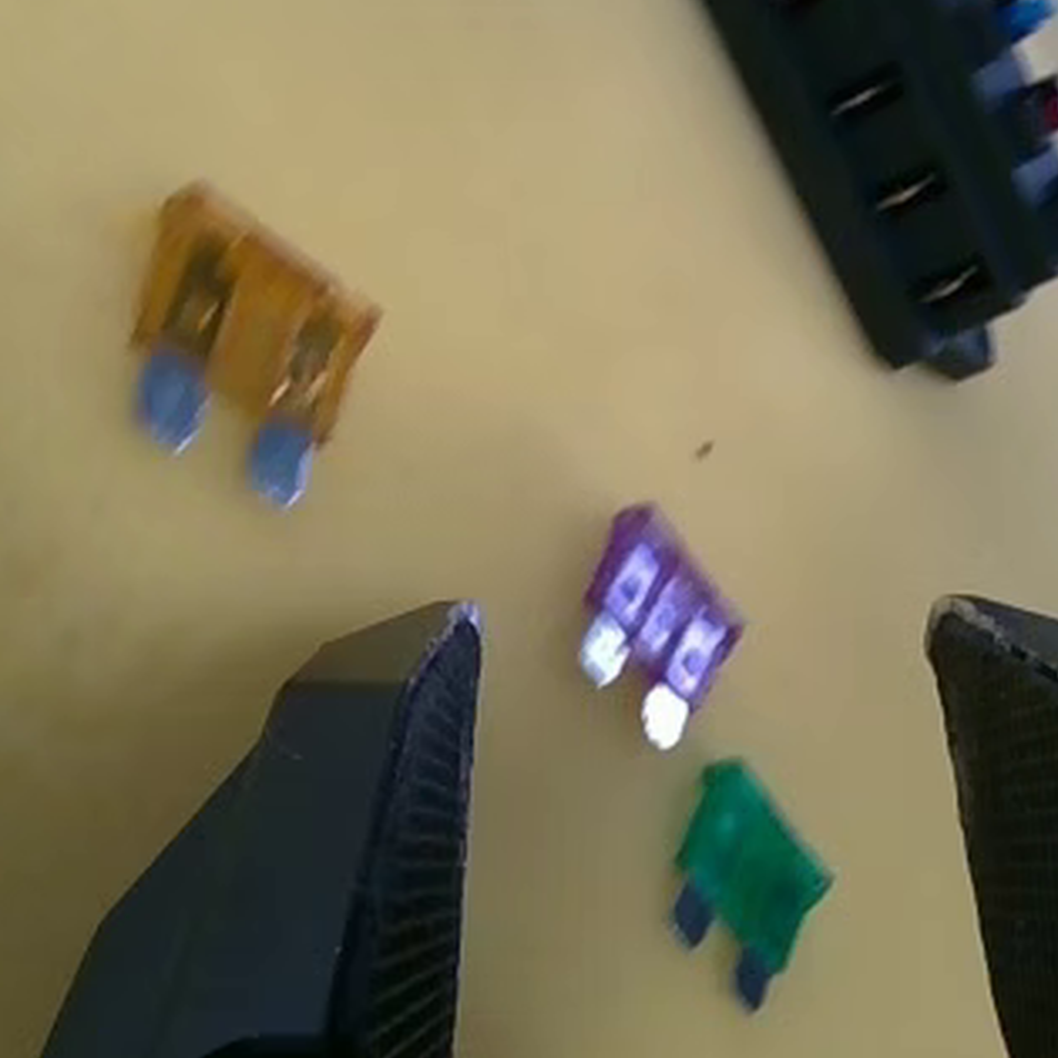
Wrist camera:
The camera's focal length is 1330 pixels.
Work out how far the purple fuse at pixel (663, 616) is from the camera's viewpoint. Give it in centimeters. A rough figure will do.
13 centimeters.
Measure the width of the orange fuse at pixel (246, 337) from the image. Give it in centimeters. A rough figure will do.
2 centimeters.
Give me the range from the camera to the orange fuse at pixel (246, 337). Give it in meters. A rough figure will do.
0.10 meters.
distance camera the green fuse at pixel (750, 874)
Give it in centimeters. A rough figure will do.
13 centimeters.
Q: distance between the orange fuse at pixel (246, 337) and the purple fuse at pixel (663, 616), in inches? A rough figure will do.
2 inches.
